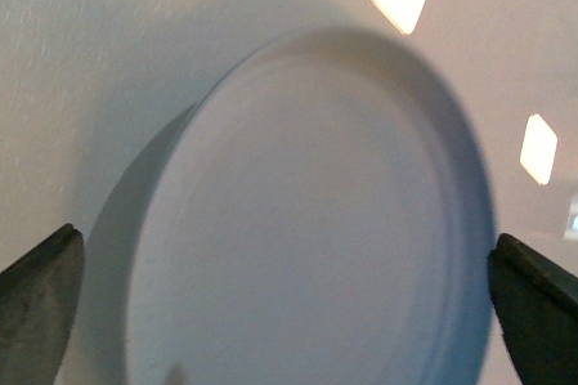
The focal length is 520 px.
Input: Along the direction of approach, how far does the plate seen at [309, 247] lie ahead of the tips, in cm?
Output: 8 centimeters
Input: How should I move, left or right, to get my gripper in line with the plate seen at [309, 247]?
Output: right
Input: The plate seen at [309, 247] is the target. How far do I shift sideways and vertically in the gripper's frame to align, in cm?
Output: right: 2 centimeters, down: 7 centimeters
